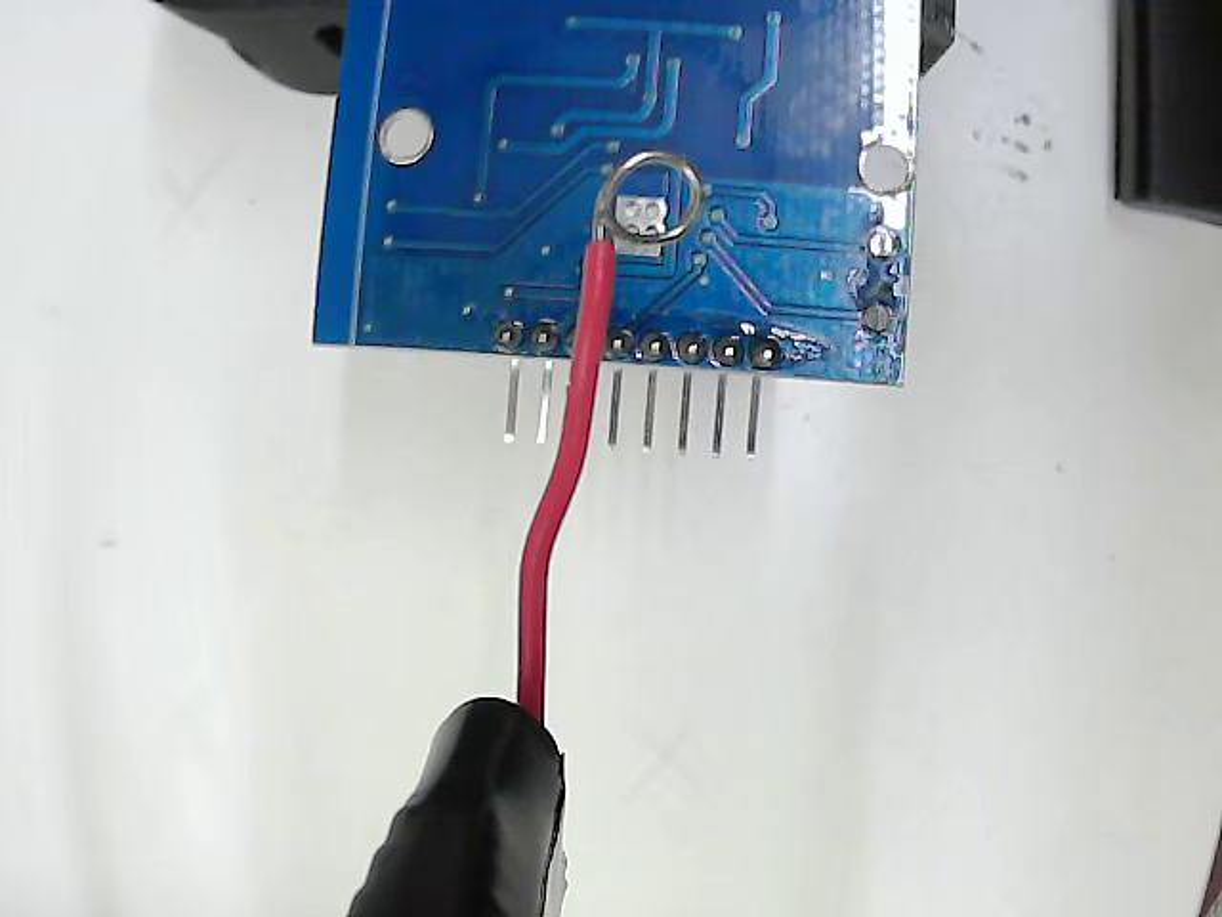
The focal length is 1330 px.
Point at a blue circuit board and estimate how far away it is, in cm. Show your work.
Pixel: (451, 249)
Edges: (332, 150), (911, 193)
Size in the image = sqrt((911 - 332)^2 + (193 - 150)^2) = 581 px
True size: about 8.8 cm
Depth = focal length * true size / size in the image = 1330 * 8.8 / 581 = 20.1 cm
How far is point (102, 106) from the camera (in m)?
0.274
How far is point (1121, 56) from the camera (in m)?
0.266
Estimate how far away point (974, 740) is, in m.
0.277
